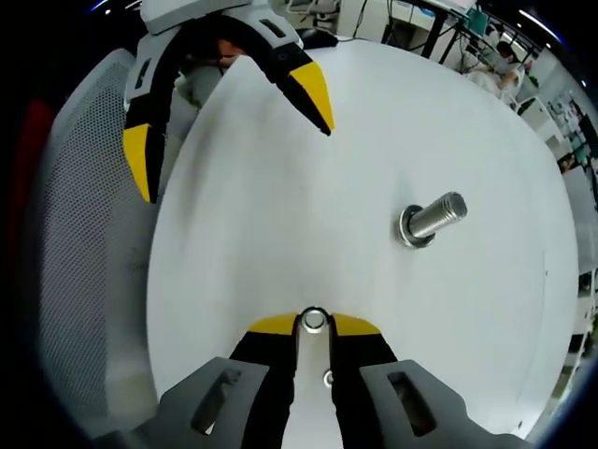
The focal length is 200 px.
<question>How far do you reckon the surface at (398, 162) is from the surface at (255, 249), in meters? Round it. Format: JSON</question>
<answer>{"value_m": 0.16}</answer>
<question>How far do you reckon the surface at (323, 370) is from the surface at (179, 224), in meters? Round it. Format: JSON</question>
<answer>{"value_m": 0.17}</answer>
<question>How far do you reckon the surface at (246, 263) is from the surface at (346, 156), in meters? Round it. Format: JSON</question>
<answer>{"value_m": 0.13}</answer>
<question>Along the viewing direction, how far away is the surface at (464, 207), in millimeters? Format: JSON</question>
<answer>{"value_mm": 89}</answer>
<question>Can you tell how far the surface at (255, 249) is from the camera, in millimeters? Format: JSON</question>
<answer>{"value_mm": 150}</answer>
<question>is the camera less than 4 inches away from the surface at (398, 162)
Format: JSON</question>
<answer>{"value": false}</answer>
